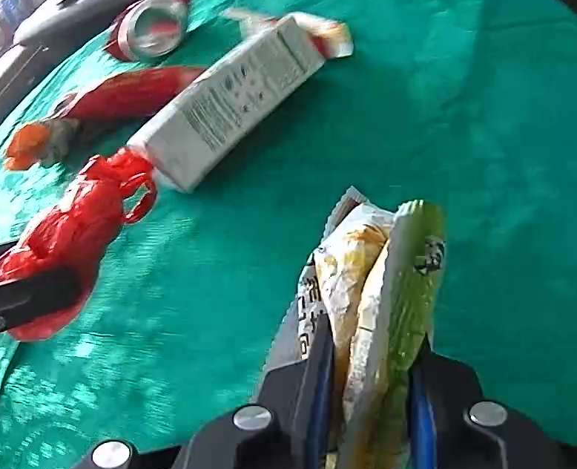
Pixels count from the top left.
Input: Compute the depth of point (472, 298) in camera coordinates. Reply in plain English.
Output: Somewhere near 0.171 m.
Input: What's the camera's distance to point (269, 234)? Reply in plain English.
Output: Depth: 0.230 m.
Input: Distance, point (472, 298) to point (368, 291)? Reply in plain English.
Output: Roughly 0.096 m.
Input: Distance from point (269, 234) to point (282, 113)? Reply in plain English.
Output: Best guess: 0.092 m.
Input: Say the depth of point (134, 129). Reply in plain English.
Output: The depth is 0.342 m.
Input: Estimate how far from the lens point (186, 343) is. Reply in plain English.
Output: It's roughly 0.212 m from the lens.
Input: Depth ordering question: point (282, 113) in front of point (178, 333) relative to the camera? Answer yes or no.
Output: no
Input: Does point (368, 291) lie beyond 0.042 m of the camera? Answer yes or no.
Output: yes
